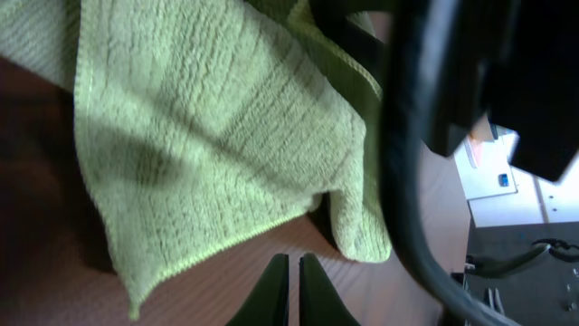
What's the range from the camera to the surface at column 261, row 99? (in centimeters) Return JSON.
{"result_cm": 13.2}
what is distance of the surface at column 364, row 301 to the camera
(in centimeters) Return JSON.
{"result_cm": 27.4}
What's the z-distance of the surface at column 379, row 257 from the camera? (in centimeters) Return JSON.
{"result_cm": 27.7}
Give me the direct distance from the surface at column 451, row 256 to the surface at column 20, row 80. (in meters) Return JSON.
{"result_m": 0.657}
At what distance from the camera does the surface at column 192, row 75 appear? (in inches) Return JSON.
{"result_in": 4.6}
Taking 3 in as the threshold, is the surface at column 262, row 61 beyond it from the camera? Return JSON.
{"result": true}
